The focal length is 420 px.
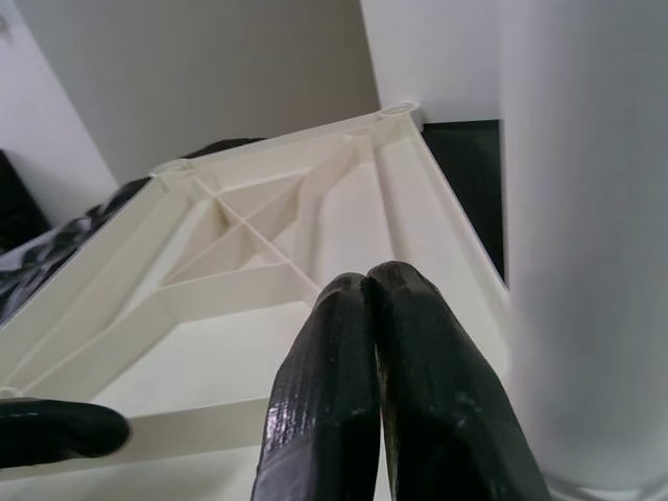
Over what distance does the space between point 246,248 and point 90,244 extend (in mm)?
146

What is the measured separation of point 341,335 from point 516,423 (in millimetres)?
29

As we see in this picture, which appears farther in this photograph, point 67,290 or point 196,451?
point 67,290

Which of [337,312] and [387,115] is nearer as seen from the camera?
[337,312]

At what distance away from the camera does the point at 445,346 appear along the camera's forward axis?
0.214 feet

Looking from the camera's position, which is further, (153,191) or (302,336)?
(153,191)

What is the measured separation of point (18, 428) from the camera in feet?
0.52

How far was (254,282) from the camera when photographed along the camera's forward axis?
0.27m

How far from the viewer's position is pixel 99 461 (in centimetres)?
19.6

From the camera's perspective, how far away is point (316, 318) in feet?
0.24

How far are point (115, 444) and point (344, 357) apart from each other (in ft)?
0.52

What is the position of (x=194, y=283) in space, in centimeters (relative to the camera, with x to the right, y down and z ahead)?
(-9.0, 2.5, 27.9)

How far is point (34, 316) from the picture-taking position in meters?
0.28

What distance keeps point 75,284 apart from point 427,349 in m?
0.34

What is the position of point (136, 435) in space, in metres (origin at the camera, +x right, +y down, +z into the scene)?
(-0.088, 0.086, 0.191)

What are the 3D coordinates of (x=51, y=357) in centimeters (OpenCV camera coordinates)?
(-17.4, 7.0, 26.3)

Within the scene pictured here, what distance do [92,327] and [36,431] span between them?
136 millimetres

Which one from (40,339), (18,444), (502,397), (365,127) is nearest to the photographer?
(502,397)

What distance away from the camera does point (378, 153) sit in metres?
0.47

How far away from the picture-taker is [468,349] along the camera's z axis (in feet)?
0.22

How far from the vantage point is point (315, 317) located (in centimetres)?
7.5

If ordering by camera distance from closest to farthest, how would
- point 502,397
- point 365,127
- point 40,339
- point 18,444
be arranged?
point 502,397 → point 18,444 → point 40,339 → point 365,127
